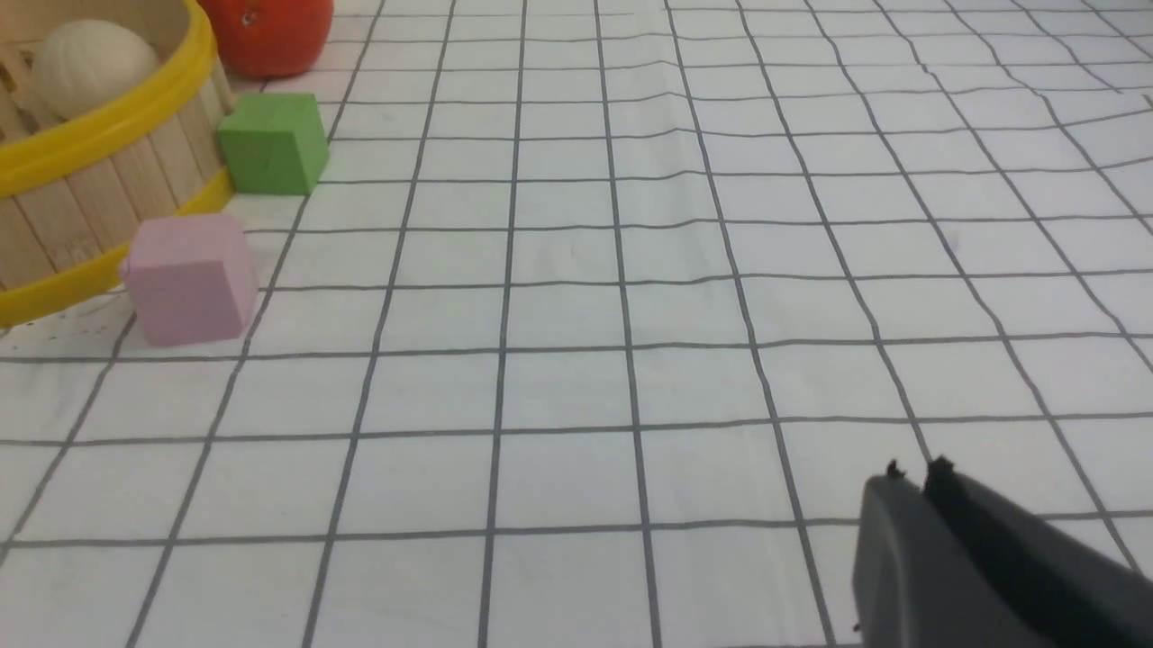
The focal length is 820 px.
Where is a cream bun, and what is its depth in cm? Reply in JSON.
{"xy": [90, 65], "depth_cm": 36.7}
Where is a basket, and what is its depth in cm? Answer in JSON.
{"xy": [90, 180], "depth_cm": 31.2}
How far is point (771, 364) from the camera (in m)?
0.300
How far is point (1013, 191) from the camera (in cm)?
38.5
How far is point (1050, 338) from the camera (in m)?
0.309
